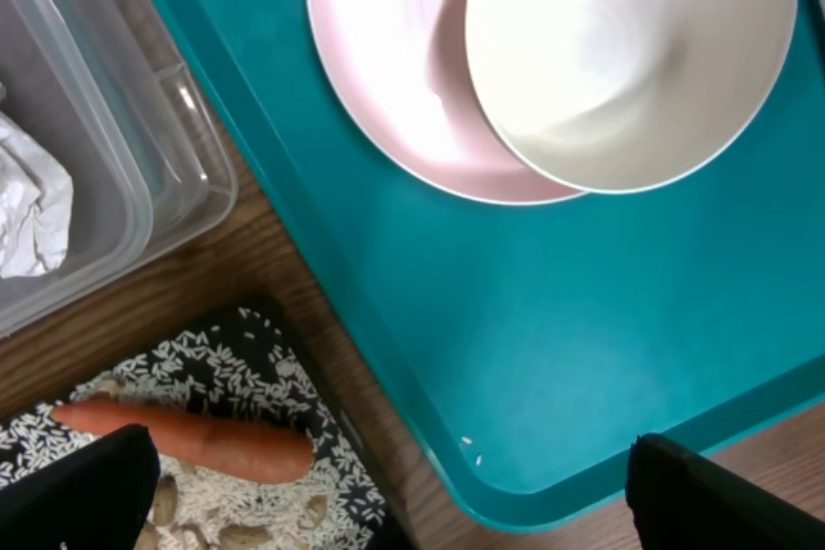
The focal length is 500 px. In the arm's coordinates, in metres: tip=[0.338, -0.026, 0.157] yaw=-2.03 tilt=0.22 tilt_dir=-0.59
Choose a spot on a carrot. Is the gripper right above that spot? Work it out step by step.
Carrot: at (262, 452)
Going straight down, the gripper lands at: (383, 267)
Offset right in the image: about -0.061 m
Offset up in the image: about -0.088 m
Image right, in the arm's axes = (cos(yaw), sin(yaw)) = (cos(-2.03), sin(-2.03)) = (-0.443, -0.896)
Image up, in the arm's axes = (-sin(yaw), cos(yaw)) = (0.896, -0.443)
Move = offset right * image right + offset up * image up = -0.061 * (-0.443, -0.896) + (-0.088) * (0.896, -0.443) = (-0.052, 0.094) m
Goal = tip + move = (0.338, -0.026) + (-0.052, 0.094) = (0.286, 0.068) m
Length of the move = sqrt((-0.052)^2 + 0.094^2) = 0.107 m
Lined up (within 0.02 m)? 0.107 >= 0.02, so no
